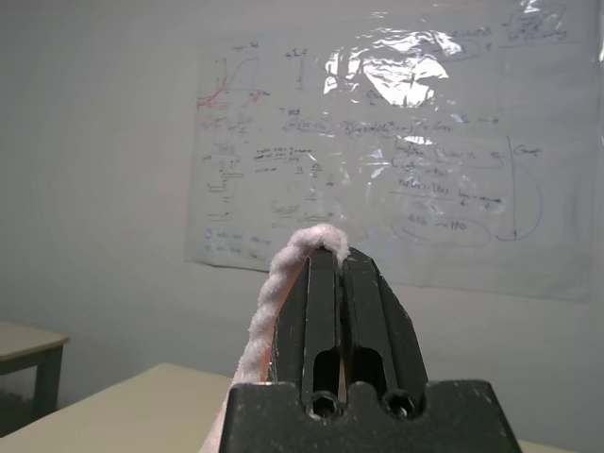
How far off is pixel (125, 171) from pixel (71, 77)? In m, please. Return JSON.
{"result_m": 0.552}

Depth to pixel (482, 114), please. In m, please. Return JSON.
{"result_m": 1.168}

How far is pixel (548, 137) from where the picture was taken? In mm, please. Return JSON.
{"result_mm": 1106}

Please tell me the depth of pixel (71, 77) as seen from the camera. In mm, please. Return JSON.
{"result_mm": 1681}

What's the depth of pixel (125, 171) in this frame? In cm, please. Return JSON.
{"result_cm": 156.9}

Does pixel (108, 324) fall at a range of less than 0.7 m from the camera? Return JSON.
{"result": false}

